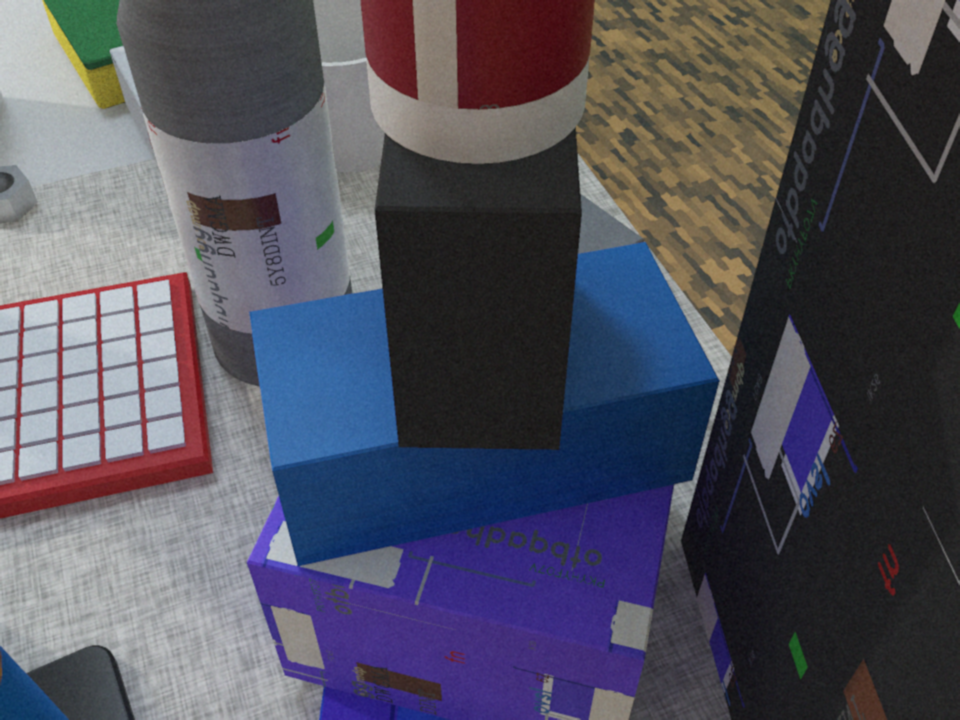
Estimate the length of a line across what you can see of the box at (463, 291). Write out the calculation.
Physical size ≈ 4.7 cm
Opposite edges: (383, 294), (574, 288)
Size in pixels = √((574 - 383)² + (294 - 288)²) = 191 px
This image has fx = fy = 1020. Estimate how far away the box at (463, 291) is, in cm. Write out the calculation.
Depth = focal length · physical size / size in pixels = 1020 · 4.7 / 191 = 25.1 cm
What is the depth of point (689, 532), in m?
0.44
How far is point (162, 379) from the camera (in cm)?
49.5
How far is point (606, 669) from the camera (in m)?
0.32
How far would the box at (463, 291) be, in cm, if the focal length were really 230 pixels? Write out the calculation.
Depth = focal length · physical size / size in pixels = 230 · 4.7 / 191 = 5.7 cm
